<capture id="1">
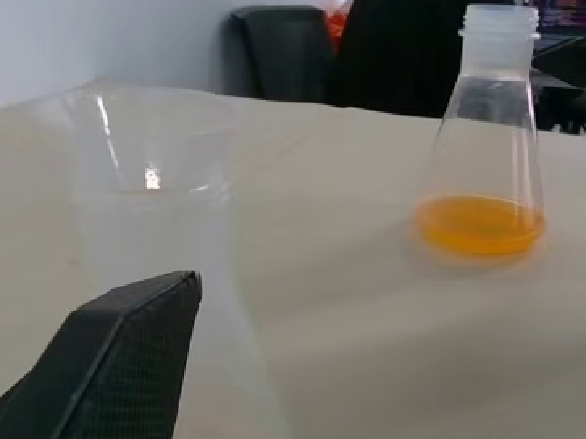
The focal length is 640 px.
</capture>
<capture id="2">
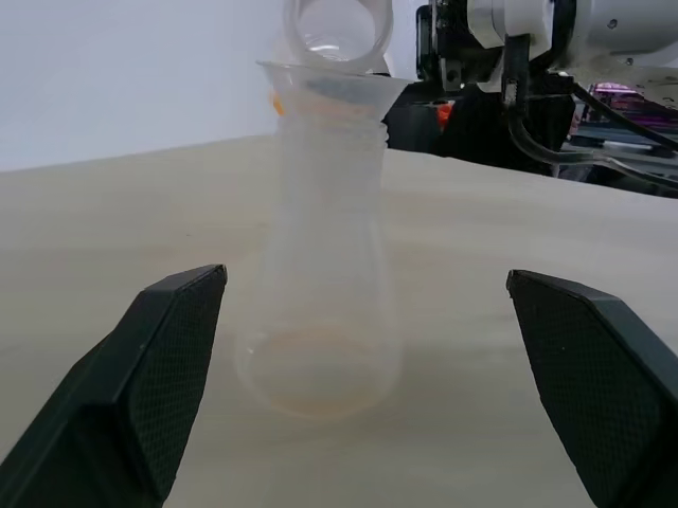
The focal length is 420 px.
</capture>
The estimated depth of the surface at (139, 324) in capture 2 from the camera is 3 in.
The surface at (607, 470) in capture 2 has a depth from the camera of 3 in.
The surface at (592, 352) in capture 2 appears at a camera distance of 3 in.
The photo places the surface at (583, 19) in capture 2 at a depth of 9 in.
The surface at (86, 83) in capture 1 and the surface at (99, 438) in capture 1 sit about 33 in from each other.
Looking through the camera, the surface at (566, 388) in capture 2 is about 3 in away.
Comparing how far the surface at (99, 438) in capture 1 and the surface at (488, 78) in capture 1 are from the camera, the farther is the surface at (488, 78) in capture 1.
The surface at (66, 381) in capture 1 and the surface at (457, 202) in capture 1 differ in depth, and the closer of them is the surface at (66, 381) in capture 1.
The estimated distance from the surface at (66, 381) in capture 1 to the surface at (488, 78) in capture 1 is 12 in.
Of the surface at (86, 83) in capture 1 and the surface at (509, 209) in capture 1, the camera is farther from the surface at (86, 83) in capture 1.
